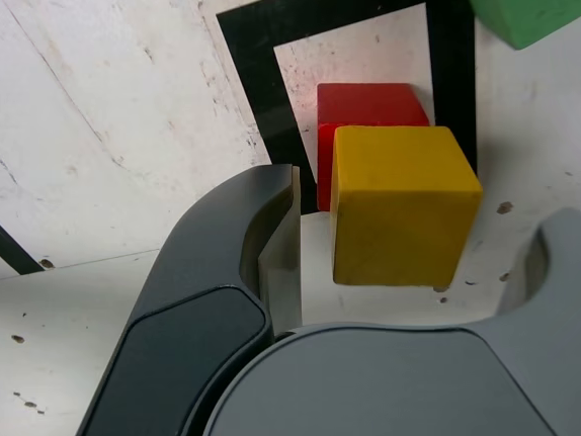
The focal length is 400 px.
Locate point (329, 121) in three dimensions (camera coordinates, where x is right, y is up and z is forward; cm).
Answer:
(1.4, 3.4, 14.2)

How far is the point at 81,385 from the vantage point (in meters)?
0.350

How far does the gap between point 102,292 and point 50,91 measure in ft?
0.466

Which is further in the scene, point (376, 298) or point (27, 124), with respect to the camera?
point (376, 298)

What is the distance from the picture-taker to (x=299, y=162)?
7.71 inches

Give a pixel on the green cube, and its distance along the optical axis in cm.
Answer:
[531,6], 11.6 cm

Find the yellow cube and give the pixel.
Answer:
[403, 203]

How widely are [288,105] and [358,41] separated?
0.130 feet

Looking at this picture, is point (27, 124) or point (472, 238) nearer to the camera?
point (27, 124)

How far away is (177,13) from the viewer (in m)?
0.155

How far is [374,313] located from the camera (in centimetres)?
26.7

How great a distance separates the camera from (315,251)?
0.234 m

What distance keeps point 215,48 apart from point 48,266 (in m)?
0.185

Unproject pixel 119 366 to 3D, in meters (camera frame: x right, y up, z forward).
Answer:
(-0.028, -0.025, 0.065)

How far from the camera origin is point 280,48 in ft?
0.531

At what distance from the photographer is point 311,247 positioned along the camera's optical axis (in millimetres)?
232

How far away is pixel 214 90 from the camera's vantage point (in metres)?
0.174

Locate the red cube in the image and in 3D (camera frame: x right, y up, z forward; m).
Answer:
(369, 104), at (0.030, 0.043, 0.152)

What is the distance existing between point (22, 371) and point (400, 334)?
391mm

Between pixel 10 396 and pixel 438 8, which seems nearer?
pixel 438 8
